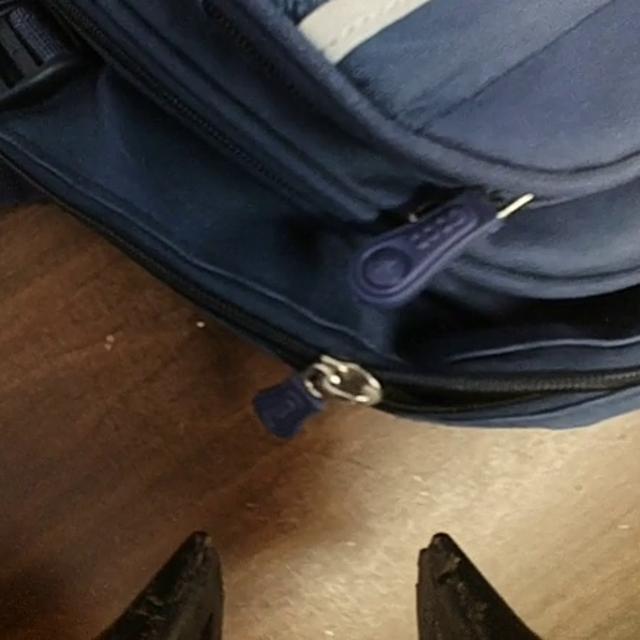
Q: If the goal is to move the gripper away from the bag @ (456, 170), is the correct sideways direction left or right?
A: Left.
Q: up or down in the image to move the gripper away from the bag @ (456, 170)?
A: Down.
